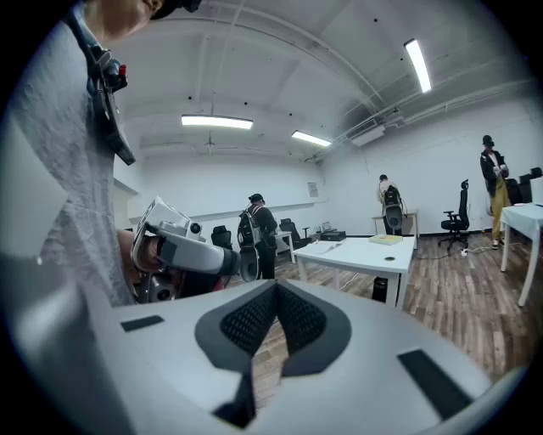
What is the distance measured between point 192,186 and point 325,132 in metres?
3.932

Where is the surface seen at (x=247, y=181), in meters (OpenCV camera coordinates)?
(-0.843, -1.037, 3.426)

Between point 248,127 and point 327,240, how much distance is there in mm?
2296

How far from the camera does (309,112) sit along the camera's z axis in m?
2.432

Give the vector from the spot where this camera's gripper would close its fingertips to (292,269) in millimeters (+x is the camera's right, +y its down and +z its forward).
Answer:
(305, 992, 2403)

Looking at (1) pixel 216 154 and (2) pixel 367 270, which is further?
(1) pixel 216 154

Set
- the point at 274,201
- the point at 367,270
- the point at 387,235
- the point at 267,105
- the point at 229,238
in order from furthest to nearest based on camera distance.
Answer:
the point at 274,201
the point at 229,238
the point at 267,105
the point at 387,235
the point at 367,270

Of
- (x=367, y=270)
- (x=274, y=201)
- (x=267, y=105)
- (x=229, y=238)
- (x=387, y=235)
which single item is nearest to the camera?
(x=367, y=270)

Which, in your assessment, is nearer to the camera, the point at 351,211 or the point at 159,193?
the point at 159,193

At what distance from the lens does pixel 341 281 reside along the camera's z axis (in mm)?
1674

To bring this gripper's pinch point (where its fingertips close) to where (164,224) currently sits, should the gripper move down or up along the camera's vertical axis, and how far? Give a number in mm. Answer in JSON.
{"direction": "up", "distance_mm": 45}

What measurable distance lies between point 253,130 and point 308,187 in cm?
263.2

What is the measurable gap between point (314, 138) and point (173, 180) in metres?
3.505

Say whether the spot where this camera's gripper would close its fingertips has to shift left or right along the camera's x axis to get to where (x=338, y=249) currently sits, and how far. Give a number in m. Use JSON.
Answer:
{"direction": "right", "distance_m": 0.485}

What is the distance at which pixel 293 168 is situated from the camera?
4.204m

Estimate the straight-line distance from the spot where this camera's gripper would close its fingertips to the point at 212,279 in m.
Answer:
0.075

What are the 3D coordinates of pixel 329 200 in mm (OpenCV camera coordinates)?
(2013, -722, 4740)

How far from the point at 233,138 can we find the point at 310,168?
297.3 cm

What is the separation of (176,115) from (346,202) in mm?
5171

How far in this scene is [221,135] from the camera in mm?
2610

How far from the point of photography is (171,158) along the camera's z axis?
2495 millimetres

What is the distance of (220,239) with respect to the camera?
9.405 ft

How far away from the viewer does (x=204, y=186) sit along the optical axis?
2.888 metres

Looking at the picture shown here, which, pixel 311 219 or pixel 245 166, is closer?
pixel 245 166

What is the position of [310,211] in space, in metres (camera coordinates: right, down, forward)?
(1.182, -0.269, 4.459)

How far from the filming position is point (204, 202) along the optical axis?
112.56 inches

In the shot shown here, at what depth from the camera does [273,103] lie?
203.2 cm
